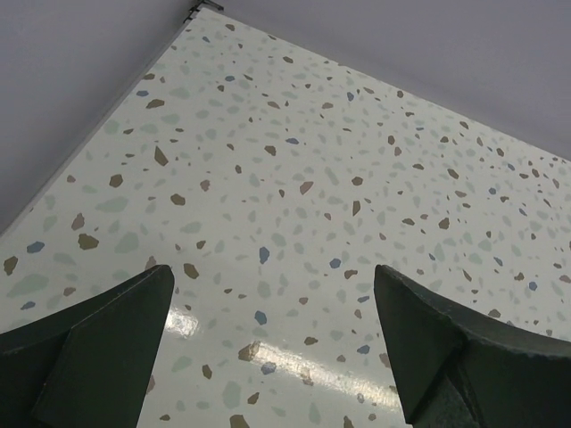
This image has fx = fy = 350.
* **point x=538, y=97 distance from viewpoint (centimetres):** 60.3
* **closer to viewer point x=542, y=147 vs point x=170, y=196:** point x=170, y=196
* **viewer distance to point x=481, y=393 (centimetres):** 6.8
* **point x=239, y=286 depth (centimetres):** 38.6
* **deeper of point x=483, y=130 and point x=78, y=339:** point x=483, y=130
